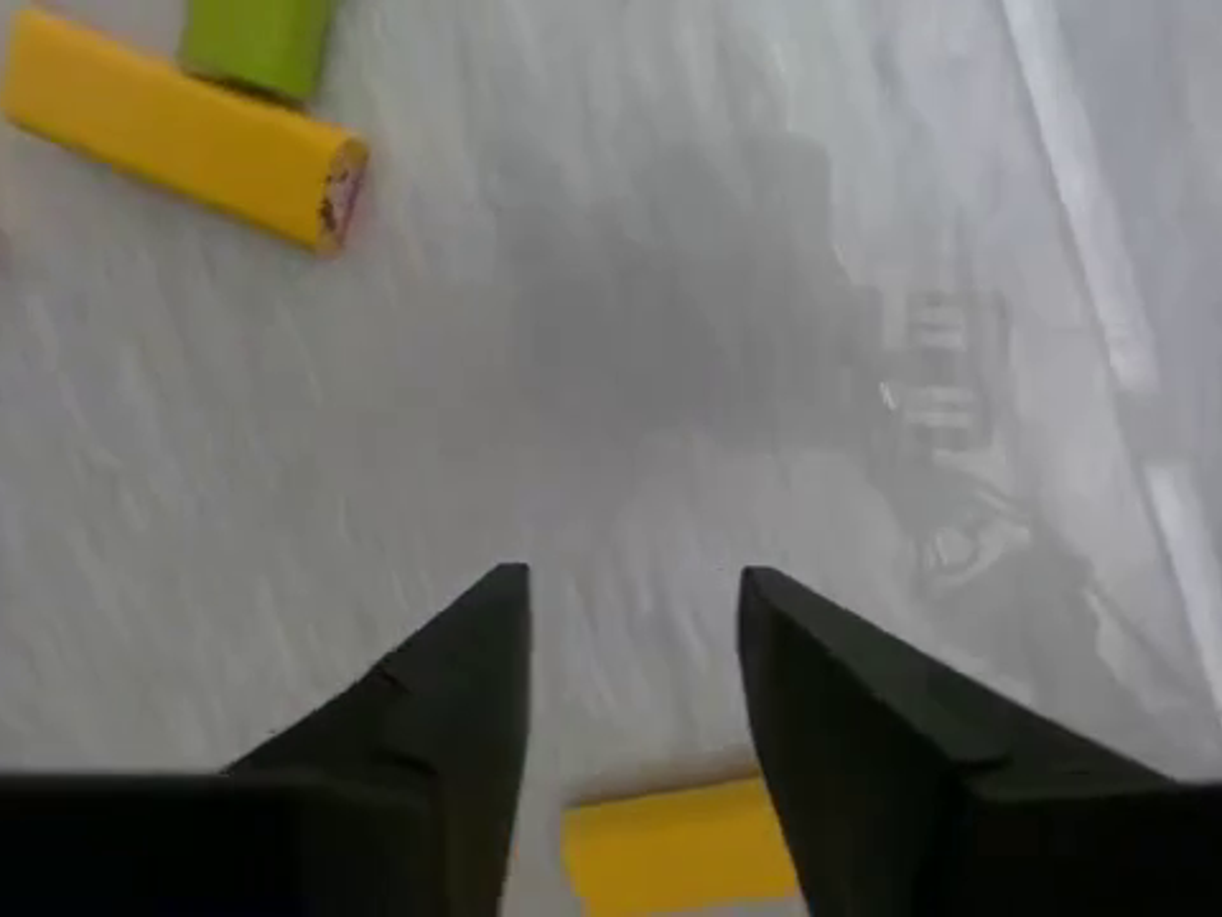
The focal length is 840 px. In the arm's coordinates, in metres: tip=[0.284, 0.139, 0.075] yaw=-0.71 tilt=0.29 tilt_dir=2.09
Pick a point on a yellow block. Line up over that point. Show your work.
Yellow block: pixel (268, 164)
Spot straight below the gripper: (703, 460)
Offset right in the picture: about -0.087 m
Offset up in the picture: about 0.060 m
Picture right, in the arm's axes = (cos(yaw), sin(yaw)) = (cos(-0.71), sin(-0.71)) = (0.758, -0.652)
Picture up, in the arm's axes = (-sin(yaw), cos(yaw)) = (0.652, 0.758)
Move = offset right * picture right + offset up * picture up = -0.087 * (0.758, -0.652) + 0.060 * (0.652, 0.758) = (-0.027, 0.102) m
New position = tip + move = (0.284, 0.139) + (-0.027, 0.102) = (0.257, 0.241) m
Length of the move = sqrt((-0.027)^2 + 0.102^2) = 0.106 m
Lined up to begin with (within 0.02 m)? 0.106 >= 0.02, so no
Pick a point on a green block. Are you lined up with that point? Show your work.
Green block: pixel (250, 39)
Spot straight below the gripper: (703, 460)
Offset right in the picture: about -0.087 m
Offset up in the picture: about 0.083 m
Picture right, in the arm's axes = (cos(yaw), sin(yaw)) = (cos(-0.71), sin(-0.71)) = (0.758, -0.652)
Picture up, in the arm's axes = (-sin(yaw), cos(yaw)) = (0.652, 0.758)
Move = offset right * picture right + offset up * picture up = -0.087 * (0.758, -0.652) + 0.083 * (0.652, 0.758) = (-0.012, 0.120) m
New position = tip + move = (0.284, 0.139) + (-0.012, 0.120) = (0.272, 0.259) m
Length of the move = sqrt((-0.012)^2 + 0.120^2) = 0.121 m
Lined up (within 0.02 m)? 0.121 >= 0.02, so no
